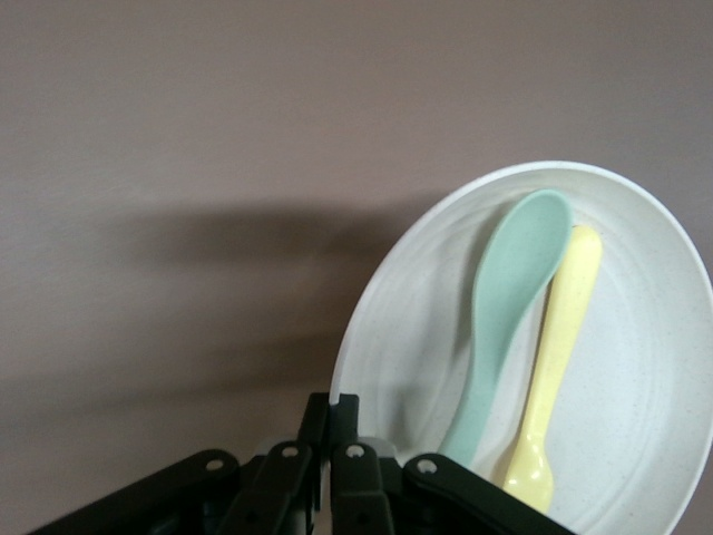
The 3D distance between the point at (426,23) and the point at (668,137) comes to 22.6 centimetres.
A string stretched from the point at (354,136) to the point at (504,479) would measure 20.1 centimetres.
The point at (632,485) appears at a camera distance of 20.5 centimetres.
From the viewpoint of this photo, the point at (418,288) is 18.0 centimetres away.
